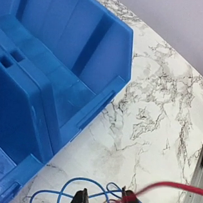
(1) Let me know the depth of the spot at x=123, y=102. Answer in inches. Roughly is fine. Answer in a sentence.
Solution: The spot at x=123, y=102 sits 13 in from the camera.
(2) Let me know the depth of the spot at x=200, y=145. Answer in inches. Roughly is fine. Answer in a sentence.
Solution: The spot at x=200, y=145 sits 14 in from the camera.
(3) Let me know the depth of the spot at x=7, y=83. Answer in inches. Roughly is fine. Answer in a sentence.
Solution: The spot at x=7, y=83 sits 5 in from the camera.
